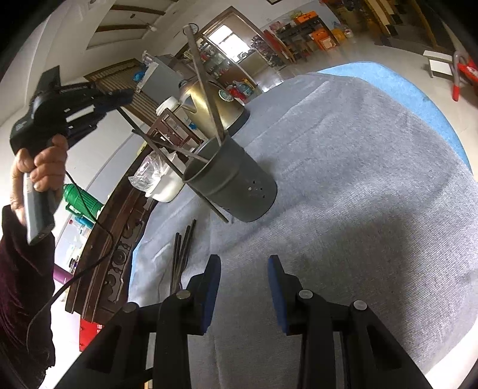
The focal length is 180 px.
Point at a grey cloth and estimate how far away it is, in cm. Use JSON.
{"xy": [372, 216], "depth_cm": 13.0}
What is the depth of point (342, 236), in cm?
14.4
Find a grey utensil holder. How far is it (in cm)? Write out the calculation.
Position in the image: (231, 180)
Edge pixels: (211, 201), (253, 159)
Size in pixels = √((253 - 211)² + (201 - 159)²) = 59 px
Real size ≈ 7.0 cm
Distance = focal length × real size / size in pixels = 180 × 7.0 / 59 = 21.4 cm
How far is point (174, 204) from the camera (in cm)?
53.3
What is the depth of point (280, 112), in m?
0.371
